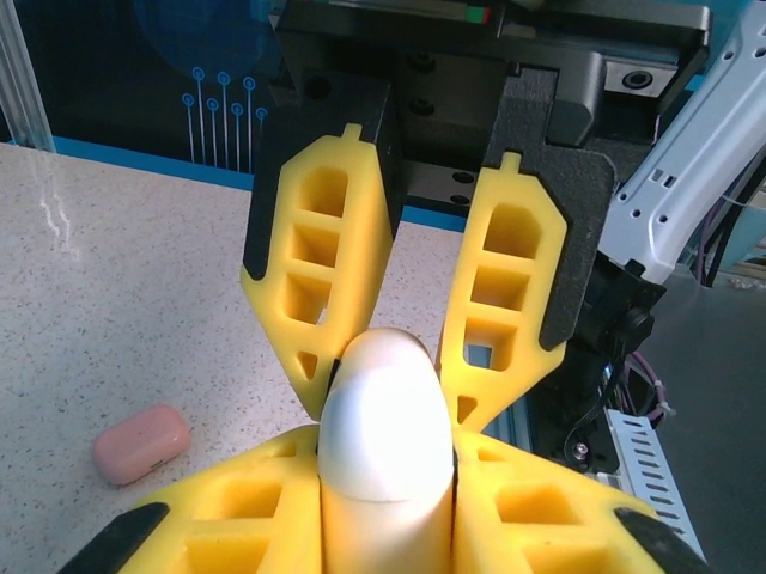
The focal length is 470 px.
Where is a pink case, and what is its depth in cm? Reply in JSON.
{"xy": [144, 443], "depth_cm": 32.2}
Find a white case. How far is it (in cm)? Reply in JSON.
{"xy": [385, 455], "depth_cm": 6.4}
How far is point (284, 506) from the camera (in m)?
0.062
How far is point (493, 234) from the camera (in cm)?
10.0
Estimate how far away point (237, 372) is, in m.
0.408
